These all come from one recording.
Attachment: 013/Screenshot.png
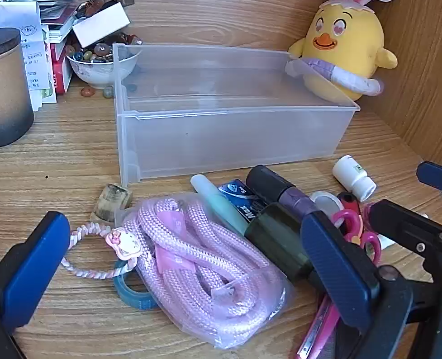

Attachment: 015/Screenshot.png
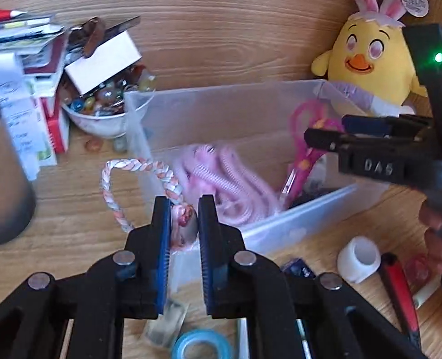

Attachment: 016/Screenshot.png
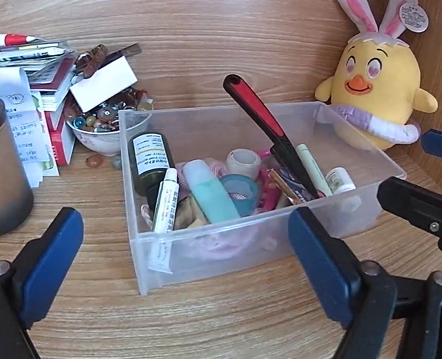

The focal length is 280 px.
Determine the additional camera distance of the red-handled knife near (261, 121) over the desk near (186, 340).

Around 11.0cm deeper.

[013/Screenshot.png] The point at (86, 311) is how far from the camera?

Roughly 15.5cm from the viewpoint.

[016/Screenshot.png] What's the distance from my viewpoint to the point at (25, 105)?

Close to 21.3cm.

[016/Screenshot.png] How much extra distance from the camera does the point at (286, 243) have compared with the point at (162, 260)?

Around 5.0cm deeper.

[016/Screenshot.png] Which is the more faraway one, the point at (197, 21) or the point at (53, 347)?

The point at (197, 21) is further.

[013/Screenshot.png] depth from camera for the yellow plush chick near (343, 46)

Somewhere near 35.9cm.

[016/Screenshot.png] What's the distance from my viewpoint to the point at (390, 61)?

I'd estimate 30.6cm.

